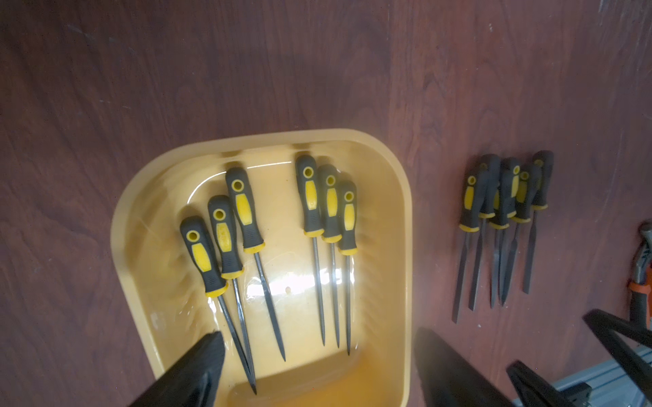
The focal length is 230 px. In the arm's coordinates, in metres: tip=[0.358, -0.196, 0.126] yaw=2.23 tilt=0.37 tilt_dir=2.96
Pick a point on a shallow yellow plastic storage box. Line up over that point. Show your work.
Shallow yellow plastic storage box: pixel (320, 378)
Spot straight below the gripper: (286, 240)
Gap right in the image ≈ 0.029 m
Gap up in the image ≈ -0.142 m
Image right, in the arm's axes = (cos(yaw), sin(yaw)) = (cos(2.23), sin(2.23)) = (-0.612, 0.790)
Image up, in the arm's axes = (-sin(yaw), cos(yaw)) = (-0.790, -0.612)
Move = gap right × image right + gap up × image up = 0.029 × (-0.612, 0.790) + (-0.142) × (-0.790, -0.612) = (0.094, 0.110) m
Target = tip + move = (0.358, -0.196) + (0.094, 0.110) = (0.452, -0.086) m
Distance to move = √(0.094² + 0.110²) = 0.145 m
Lined up already (within 0.02 m)? 0.145 ≥ 0.02, so no
